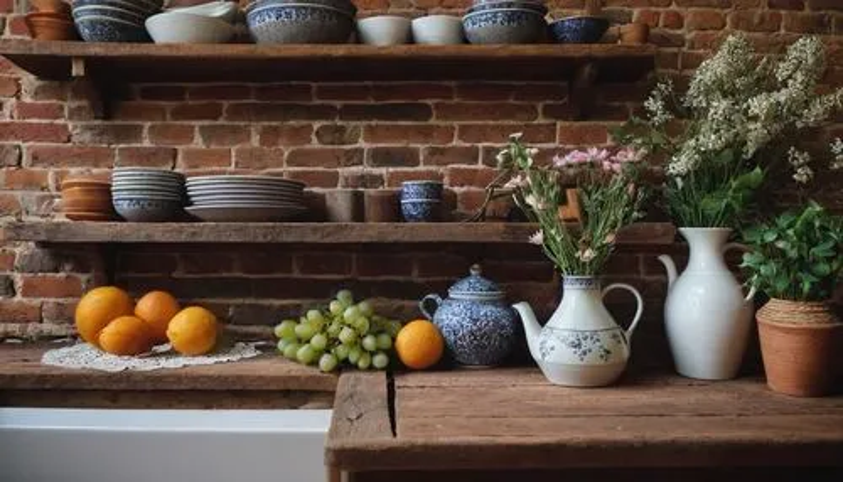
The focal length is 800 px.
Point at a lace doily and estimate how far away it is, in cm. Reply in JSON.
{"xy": [140, 361], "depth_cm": 129.7}
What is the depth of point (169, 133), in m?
1.50
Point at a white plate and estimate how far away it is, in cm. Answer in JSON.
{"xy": [243, 213], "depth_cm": 131.9}
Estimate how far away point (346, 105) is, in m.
1.50
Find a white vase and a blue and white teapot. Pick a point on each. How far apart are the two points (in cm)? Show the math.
White vase: pixel (707, 309), depth: about 124.3 cm
Blue and white teapot: pixel (474, 321), depth: about 128.8 cm
Gap across the image: about 35.8 cm
Depth gap = 128.8 - 124.3 = 4.5 cm
Straight-line distance = sqrt(gap across the image^2 + depth gap^2) = sqrt(35.8^2 + 4.5^2) = 36.1 cm
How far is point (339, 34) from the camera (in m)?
1.36
